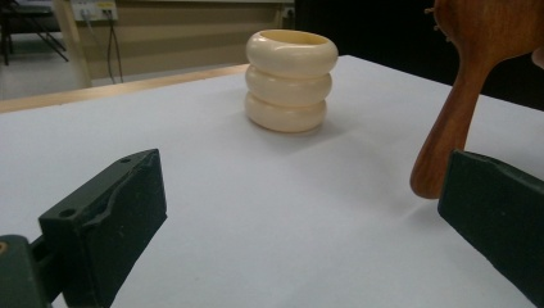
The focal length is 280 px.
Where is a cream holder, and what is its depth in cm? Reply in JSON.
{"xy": [291, 55], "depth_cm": 28.1}
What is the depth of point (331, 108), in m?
0.408
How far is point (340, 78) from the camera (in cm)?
52.1
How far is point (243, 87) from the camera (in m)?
0.451
